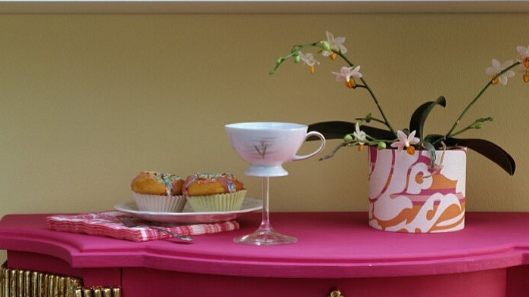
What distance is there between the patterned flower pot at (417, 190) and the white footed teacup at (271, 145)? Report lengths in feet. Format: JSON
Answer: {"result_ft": 0.7}
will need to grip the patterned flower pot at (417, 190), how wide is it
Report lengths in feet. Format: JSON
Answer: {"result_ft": 0.4}
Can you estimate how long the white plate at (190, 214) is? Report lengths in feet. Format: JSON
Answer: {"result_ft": 0.6}
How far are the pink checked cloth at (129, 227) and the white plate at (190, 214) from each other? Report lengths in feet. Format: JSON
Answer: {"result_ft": 0.3}
